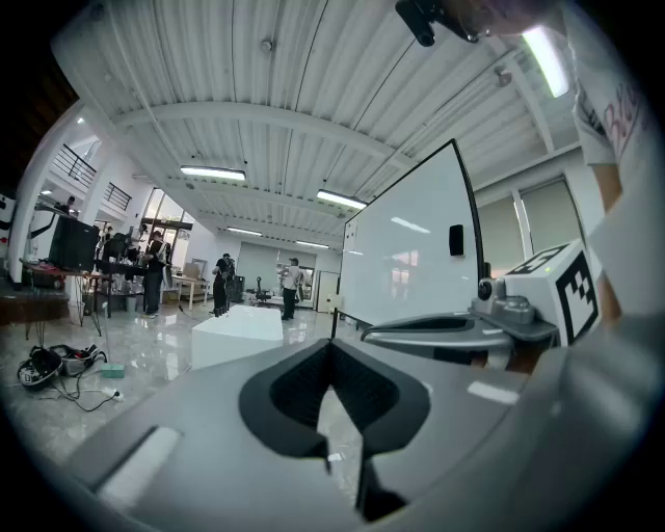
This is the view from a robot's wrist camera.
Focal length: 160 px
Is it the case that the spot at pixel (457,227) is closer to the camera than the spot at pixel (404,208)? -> yep
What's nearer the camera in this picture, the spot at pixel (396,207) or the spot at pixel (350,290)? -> the spot at pixel (396,207)
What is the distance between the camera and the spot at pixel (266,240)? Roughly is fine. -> about 189 inches
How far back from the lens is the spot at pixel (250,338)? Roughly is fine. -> about 41 inches
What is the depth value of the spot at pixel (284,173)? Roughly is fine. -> about 92 inches
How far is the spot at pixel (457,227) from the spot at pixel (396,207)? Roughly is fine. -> about 17 inches
